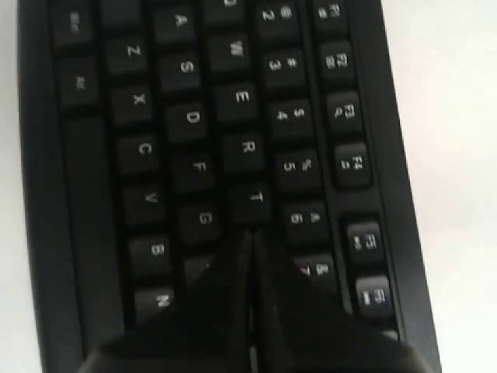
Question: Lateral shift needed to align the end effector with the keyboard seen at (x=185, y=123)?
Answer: Left 24 mm

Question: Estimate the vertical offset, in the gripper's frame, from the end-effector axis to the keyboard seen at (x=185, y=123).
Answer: Up 41 mm

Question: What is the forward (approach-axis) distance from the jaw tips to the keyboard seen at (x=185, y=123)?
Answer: Approximately 35 mm

